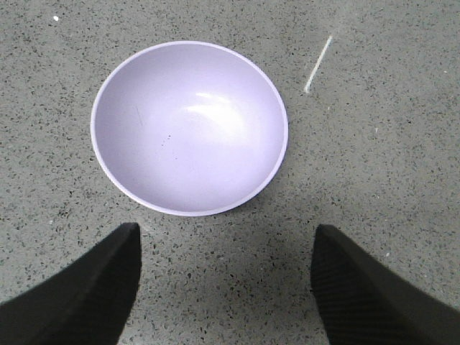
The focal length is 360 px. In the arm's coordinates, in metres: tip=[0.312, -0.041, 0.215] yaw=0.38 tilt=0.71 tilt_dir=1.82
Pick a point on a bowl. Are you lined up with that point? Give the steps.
Bowl: pixel (189, 118)
Spot straight below the gripper: (202, 268)
Offset right in the picture: about -0.015 m
Offset up in the picture: about 0.118 m
Picture right, in the arm's axes = (cos(yaw), sin(yaw)) = (cos(0.38), sin(0.38)) = (0.929, 0.371)
Picture up, in the arm's axes = (-sin(yaw), cos(yaw)) = (-0.371, 0.929)
Move = offset right * picture right + offset up * picture up = -0.015 * (0.929, 0.371) + 0.118 * (-0.371, 0.929) = (-0.058, 0.104) m
Goal = tip + move = (0.312, -0.041) + (-0.058, 0.104) = (0.254, 0.063) m
Length of the move = sqrt((-0.058)^2 + 0.104^2) = 0.119 m
Lined up (within 0.02 m)? 0.119 >= 0.02, so no
